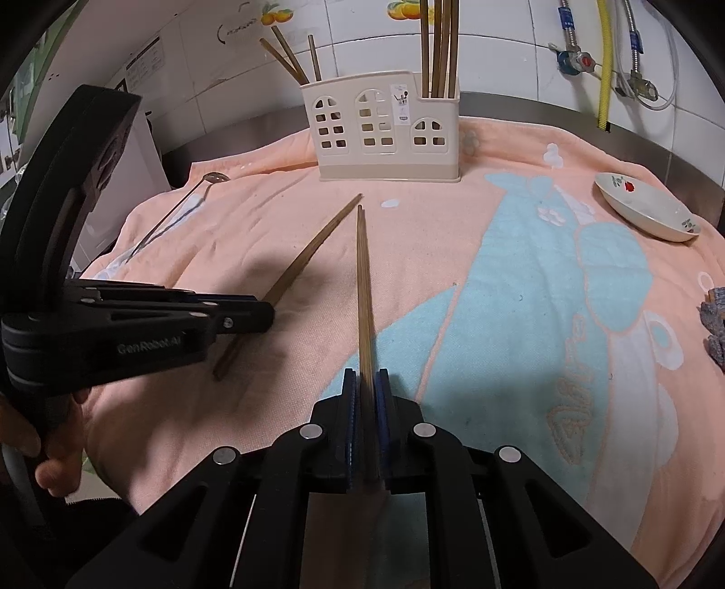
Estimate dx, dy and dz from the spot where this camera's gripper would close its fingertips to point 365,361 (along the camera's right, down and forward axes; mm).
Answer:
(1, -10, 8)

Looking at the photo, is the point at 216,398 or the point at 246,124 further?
the point at 246,124

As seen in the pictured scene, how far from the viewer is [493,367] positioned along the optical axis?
0.12 metres

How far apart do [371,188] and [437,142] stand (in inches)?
3.84

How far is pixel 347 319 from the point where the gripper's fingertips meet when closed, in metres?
0.04

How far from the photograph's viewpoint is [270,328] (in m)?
0.16

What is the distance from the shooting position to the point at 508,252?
0.19 m

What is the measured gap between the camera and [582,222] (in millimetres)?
215

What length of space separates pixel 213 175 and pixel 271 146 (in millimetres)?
120

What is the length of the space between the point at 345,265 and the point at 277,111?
396 millimetres

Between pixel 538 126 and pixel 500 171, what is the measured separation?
0.369 feet

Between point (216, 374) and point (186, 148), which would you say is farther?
point (186, 148)

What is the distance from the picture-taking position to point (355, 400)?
10.3 centimetres

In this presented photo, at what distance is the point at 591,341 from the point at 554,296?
4.1cm

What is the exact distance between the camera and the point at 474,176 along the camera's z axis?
1.046ft

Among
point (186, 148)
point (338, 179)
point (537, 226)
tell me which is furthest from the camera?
point (186, 148)

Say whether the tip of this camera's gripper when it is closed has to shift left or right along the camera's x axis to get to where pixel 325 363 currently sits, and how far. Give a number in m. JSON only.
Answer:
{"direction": "left", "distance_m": 0.020}

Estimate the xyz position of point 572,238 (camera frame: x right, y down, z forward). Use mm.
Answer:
(192, -64, 196)

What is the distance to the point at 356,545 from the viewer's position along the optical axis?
76 millimetres

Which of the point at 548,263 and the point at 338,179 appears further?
the point at 338,179

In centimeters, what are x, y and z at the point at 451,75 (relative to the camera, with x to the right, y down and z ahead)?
(9.4, -24.4, 20.5)

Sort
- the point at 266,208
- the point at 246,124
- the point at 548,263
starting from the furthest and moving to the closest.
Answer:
1. the point at 246,124
2. the point at 266,208
3. the point at 548,263

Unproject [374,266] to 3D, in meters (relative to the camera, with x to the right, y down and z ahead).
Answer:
(0.009, -0.030, 0.196)

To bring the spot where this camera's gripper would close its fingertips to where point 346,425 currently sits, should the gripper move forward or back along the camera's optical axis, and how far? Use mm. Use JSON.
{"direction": "back", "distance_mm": 46}

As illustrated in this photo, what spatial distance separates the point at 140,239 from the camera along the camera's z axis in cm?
33.8

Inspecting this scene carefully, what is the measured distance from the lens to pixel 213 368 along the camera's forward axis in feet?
0.48

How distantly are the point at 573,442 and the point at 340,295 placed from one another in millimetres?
157
